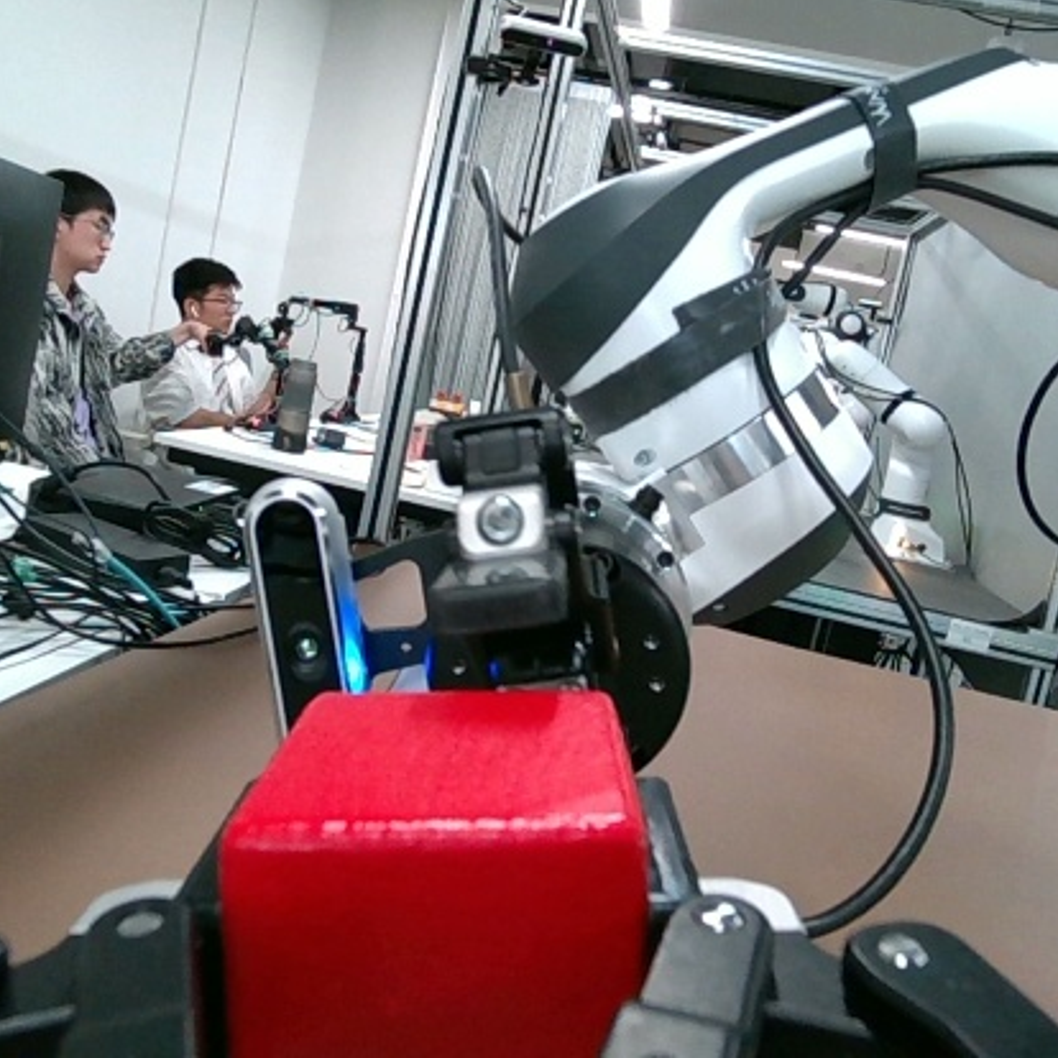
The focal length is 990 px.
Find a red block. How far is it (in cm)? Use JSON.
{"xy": [433, 859], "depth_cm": 11.0}
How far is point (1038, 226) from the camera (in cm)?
42.9
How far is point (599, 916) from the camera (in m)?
0.111
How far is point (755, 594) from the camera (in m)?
0.394
